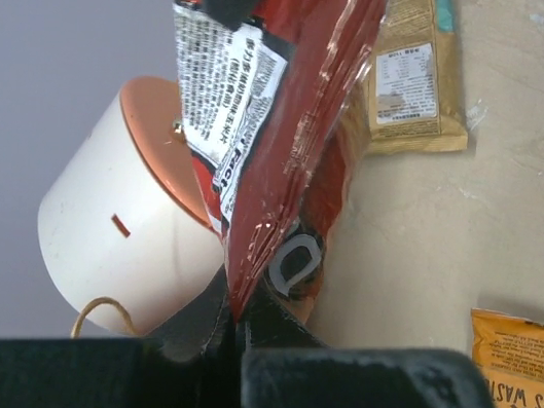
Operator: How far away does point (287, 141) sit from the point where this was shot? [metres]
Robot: About 0.106 m.
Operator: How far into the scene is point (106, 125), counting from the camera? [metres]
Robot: About 0.354 m.
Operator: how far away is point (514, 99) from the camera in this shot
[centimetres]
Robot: About 39.8 cm.
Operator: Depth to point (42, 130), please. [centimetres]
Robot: About 53.3 cm.
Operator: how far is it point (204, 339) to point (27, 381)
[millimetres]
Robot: About 47 mm.
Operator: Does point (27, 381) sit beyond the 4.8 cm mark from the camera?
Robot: No.
